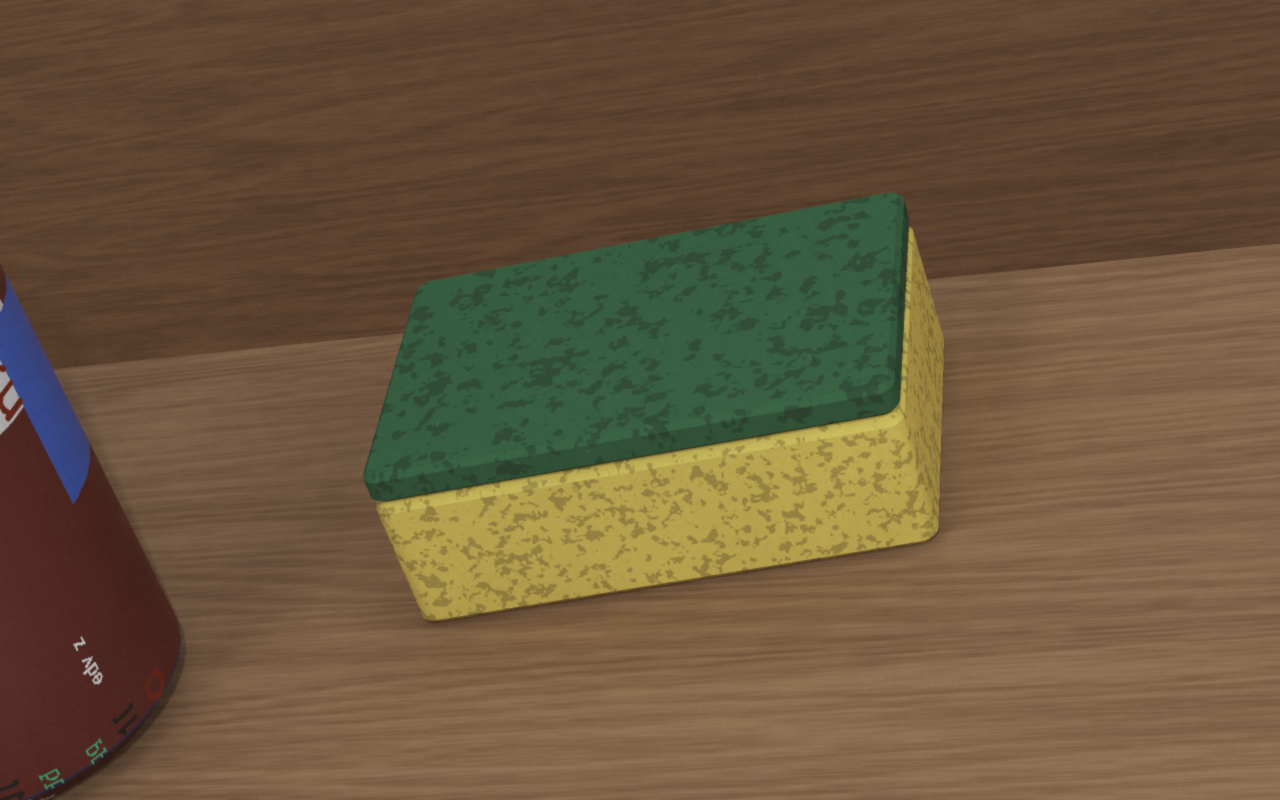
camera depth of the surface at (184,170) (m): 0.925
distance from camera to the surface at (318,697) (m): 0.512
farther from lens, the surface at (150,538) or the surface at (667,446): surface at (150,538)
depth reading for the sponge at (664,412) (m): 0.489
